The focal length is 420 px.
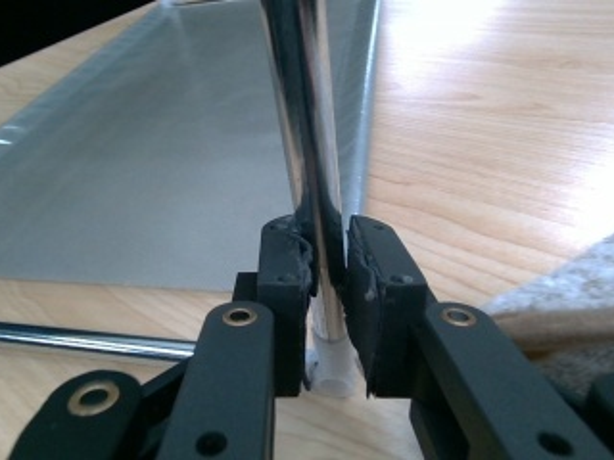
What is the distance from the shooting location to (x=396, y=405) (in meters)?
0.126

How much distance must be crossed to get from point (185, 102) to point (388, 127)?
0.157 metres

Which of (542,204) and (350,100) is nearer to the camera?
(542,204)

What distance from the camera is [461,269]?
0.530 ft

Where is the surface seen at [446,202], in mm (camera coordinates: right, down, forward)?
(62, -13, 190)

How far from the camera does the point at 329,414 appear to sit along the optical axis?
0.126 meters

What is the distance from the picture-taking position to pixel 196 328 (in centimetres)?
15.7

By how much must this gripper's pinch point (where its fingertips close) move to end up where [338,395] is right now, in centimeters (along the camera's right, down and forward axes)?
(0.5, 4.1, 0.8)

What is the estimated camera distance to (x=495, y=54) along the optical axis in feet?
0.967

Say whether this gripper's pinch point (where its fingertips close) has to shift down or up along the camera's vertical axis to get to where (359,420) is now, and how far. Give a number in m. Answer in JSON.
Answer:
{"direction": "down", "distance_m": 0.051}

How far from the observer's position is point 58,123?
1.030 ft

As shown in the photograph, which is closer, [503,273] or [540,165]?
[503,273]

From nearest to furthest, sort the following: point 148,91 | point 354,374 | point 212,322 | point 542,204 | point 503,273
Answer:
point 212,322, point 354,374, point 503,273, point 542,204, point 148,91

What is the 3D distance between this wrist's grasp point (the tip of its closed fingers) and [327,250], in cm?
2.3

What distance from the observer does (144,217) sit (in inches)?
8.37

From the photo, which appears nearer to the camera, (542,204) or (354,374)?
(354,374)

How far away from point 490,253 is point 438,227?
0.024 m

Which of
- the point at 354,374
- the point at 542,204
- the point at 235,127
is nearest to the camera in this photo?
the point at 354,374

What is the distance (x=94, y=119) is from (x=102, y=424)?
310 mm

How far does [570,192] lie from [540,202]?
0.049 ft

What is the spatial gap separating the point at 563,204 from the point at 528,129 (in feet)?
0.203

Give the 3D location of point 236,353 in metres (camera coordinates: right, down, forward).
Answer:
(-0.010, 0.018, 0.060)

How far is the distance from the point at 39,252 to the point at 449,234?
0.644 ft

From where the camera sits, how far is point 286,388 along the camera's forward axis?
78 millimetres

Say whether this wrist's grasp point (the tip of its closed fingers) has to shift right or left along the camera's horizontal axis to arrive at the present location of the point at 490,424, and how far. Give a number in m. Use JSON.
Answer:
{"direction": "right", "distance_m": 0.017}

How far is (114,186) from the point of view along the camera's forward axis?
0.238 m

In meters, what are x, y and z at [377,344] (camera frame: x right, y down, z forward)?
(0.013, 0.021, 0.076)
